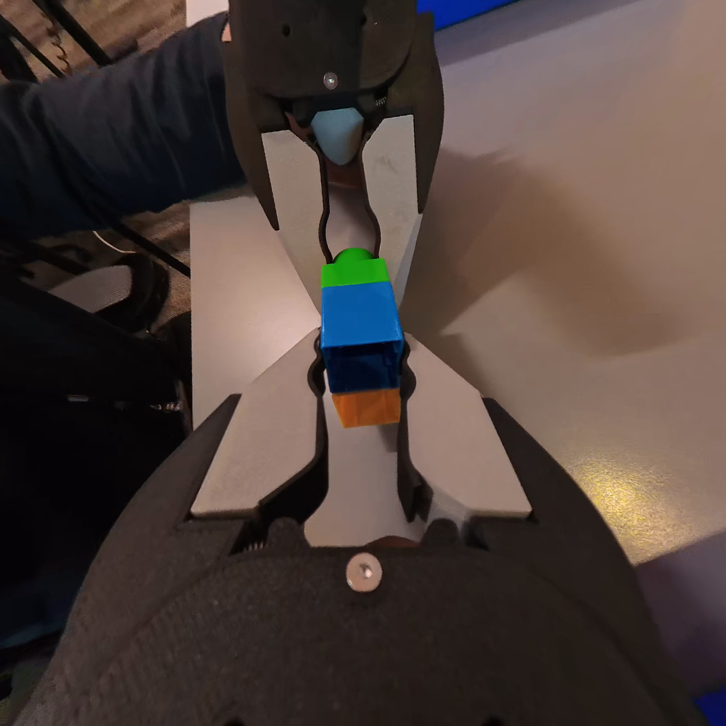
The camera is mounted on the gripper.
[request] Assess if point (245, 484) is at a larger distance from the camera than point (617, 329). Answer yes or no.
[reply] No
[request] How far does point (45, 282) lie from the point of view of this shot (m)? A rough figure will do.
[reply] 1.60 meters
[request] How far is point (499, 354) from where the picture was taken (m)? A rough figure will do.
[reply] 0.18 meters
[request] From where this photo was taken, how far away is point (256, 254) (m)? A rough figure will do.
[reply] 0.25 meters
